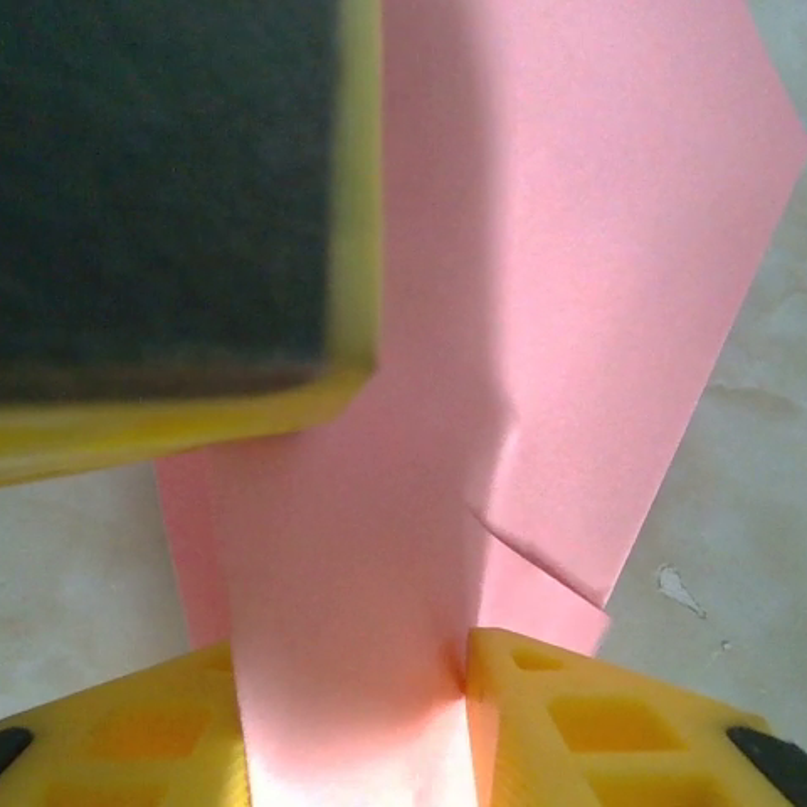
What depth does the camera see the pink sheet at pixel 592,158 at? (in cm)
12.1 cm.
The gripper needs to line up with the pink sheet at pixel 592,158; what side-to-side move does that take? (in cm)
Right: 3.9 cm.
up/down in my cam frame to face the pink sheet at pixel 592,158
Up.
